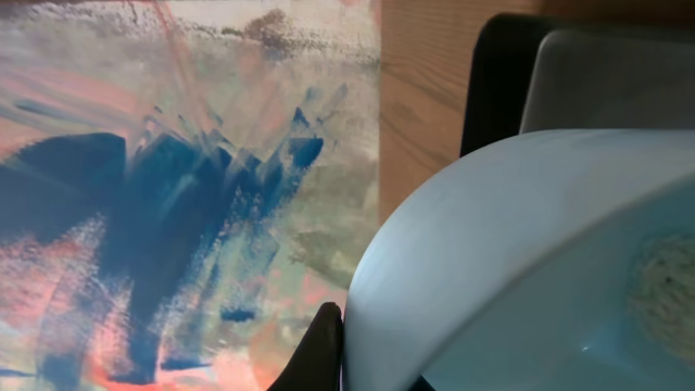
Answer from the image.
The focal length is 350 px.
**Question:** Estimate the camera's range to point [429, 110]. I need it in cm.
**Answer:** 37.5cm.

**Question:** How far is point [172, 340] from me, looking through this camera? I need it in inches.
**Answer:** 25.5in.

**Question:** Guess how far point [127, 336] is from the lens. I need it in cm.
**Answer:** 61.6cm.

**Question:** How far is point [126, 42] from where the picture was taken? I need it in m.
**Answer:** 0.412m.

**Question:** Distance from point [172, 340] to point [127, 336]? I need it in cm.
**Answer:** 7.3cm.

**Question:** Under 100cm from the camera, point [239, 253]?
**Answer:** Yes.

